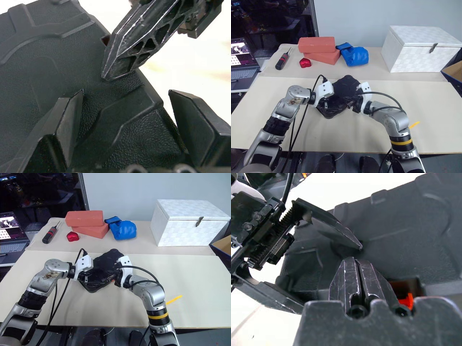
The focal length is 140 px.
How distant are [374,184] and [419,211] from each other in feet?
0.715

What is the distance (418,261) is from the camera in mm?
101

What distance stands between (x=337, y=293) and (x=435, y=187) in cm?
14.0

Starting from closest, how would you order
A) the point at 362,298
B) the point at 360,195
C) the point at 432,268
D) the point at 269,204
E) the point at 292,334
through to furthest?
the point at 362,298
the point at 432,268
the point at 269,204
the point at 292,334
the point at 360,195

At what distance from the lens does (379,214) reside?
14.6 centimetres

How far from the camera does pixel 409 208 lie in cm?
13.5

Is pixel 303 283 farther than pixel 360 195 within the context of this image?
No

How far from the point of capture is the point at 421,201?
0.438ft

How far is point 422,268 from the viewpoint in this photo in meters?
0.097

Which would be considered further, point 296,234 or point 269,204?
point 296,234

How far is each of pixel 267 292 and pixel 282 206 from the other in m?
0.075

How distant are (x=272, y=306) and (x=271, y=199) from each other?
90mm

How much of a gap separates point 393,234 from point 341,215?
69mm

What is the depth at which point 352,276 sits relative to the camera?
0.241 ft

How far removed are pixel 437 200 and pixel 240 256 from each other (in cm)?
17.1

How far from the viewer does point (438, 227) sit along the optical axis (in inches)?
4.38

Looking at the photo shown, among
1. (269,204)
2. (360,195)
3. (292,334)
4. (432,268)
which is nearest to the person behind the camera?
(432,268)

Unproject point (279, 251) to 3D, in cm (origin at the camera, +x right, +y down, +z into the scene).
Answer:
(-6.2, -0.7, 13.6)

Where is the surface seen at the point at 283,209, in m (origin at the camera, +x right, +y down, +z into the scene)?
(-0.055, -0.044, 0.127)

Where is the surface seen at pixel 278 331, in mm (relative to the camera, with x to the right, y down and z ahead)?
(-85, 93, 182)

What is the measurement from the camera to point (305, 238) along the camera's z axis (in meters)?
0.163

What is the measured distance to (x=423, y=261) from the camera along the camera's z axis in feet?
0.328
